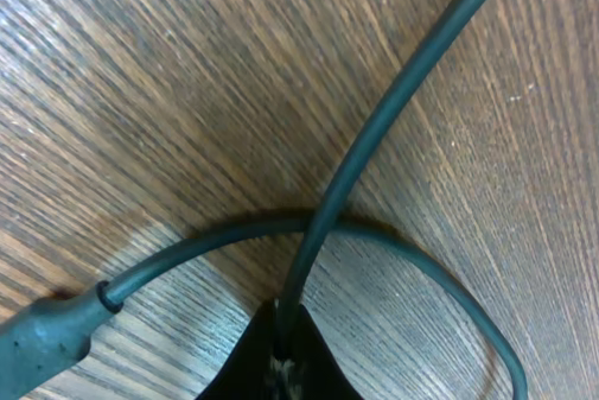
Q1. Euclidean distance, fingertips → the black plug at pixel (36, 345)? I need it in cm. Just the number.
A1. 5.3

